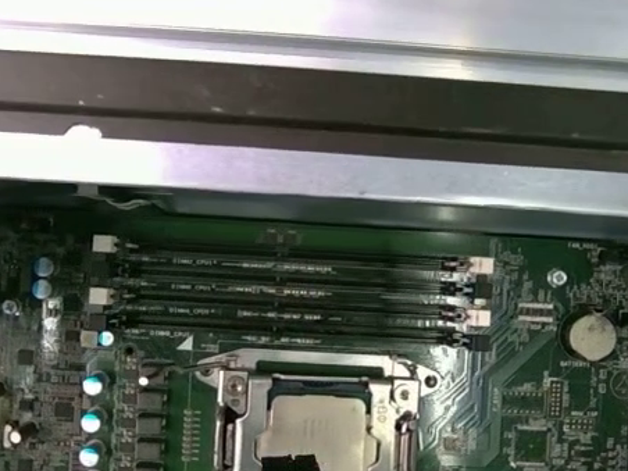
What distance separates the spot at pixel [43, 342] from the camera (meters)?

0.215 m.

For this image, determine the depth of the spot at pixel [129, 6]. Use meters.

I'd say 0.251 m.

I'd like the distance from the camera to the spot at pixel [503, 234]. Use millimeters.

Depth: 244 mm.

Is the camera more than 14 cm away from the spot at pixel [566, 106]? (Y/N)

N

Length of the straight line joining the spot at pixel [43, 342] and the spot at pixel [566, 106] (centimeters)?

The distance is about 20.7 cm.

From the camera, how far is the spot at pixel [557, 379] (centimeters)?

Close to 24.2 cm.

